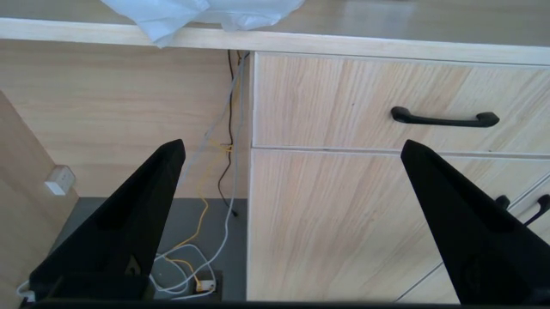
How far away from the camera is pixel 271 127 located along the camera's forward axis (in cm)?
35.1

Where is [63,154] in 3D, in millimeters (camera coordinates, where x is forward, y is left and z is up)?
(1111, 787, 32)

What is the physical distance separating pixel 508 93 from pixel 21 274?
1.380m

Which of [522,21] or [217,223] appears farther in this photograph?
[217,223]

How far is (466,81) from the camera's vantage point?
31.1 centimetres

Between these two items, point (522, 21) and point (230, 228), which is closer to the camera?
point (522, 21)

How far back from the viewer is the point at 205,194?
4.249 feet

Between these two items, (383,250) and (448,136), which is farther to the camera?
(383,250)

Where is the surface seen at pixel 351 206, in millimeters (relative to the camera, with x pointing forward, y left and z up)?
(485, -126, -71)

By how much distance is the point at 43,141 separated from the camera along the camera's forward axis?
1059 mm

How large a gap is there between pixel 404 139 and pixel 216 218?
3.284ft

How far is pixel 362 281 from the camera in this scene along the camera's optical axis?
2.426 ft

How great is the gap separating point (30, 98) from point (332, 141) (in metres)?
1.011

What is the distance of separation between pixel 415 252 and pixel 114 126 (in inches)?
38.35

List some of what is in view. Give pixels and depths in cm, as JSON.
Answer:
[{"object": "wooden drawer fronts", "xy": [344, 94], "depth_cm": 31.8}]

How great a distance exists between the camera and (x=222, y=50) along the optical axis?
0.807 meters

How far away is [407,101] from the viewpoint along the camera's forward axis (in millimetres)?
328

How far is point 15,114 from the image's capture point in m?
0.945
